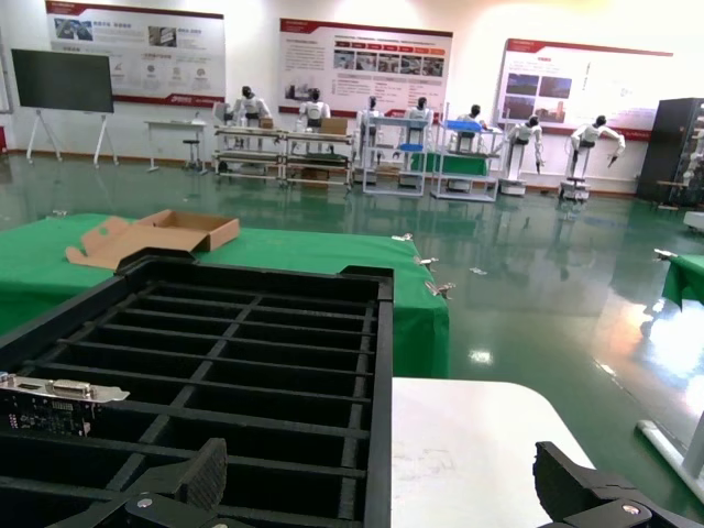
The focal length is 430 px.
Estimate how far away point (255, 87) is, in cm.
613.8
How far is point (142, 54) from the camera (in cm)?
597.6
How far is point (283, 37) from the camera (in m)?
5.958
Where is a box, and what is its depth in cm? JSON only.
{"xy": [116, 239], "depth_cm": 112.0}
